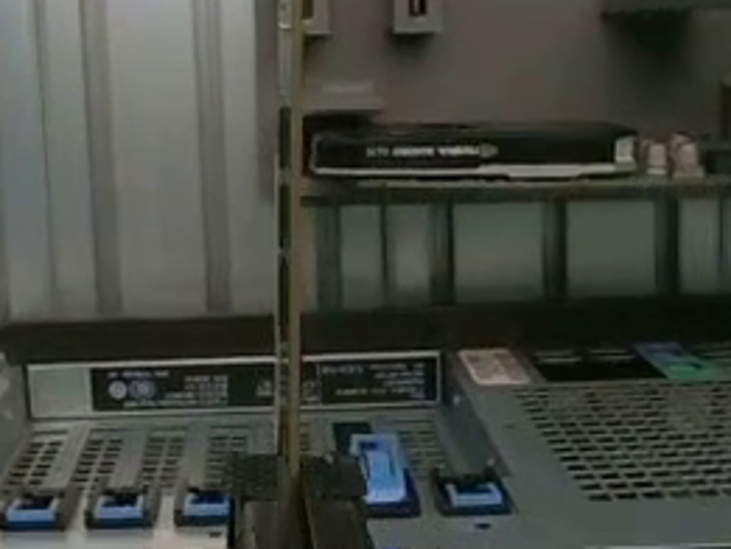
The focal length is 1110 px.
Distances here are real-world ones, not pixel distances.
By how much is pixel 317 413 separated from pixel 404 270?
59 millimetres

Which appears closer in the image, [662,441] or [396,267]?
[662,441]

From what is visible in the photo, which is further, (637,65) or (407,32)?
(637,65)

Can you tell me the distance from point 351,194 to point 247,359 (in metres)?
0.067

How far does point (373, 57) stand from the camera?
14.65 inches

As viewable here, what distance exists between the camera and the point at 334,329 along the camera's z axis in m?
0.384

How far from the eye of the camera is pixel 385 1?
369 millimetres

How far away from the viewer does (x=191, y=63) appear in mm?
377

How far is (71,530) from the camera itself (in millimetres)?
251

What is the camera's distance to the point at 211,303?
394 millimetres

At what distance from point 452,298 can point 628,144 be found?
0.105 metres

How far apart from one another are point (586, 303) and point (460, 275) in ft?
0.143

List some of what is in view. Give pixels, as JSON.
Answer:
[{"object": "stick", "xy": [289, 231]}]

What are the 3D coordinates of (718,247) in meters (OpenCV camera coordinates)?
(0.123, -0.010, 0.407)

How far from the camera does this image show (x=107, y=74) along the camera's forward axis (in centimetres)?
37.5

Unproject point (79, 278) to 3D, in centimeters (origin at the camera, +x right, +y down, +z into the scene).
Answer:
(-10.2, 0.2, 38.8)

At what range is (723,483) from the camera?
27.7 centimetres

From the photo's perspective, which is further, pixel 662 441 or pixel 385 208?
pixel 385 208
